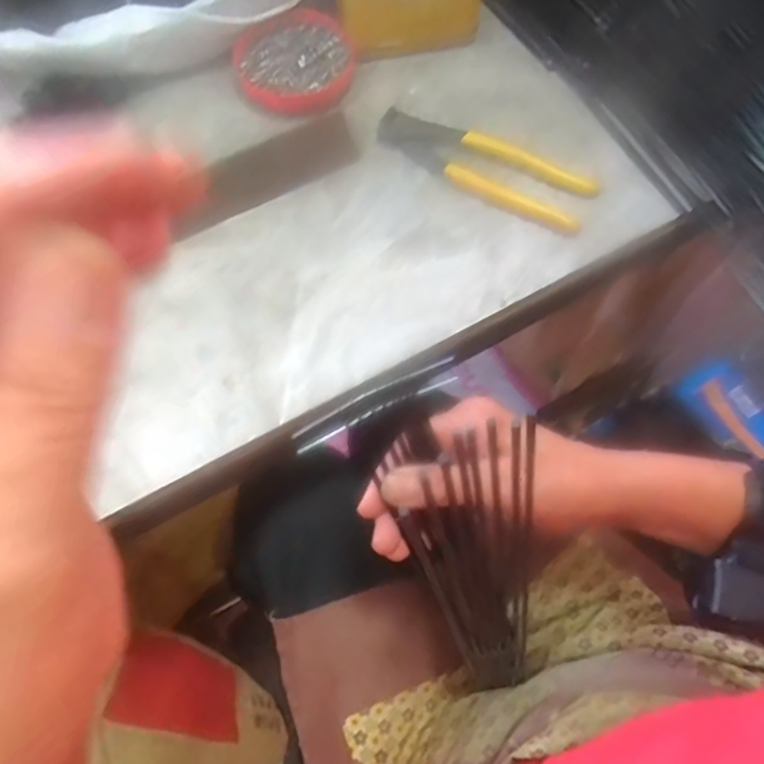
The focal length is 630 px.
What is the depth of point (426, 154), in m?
0.457
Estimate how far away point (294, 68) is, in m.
0.484
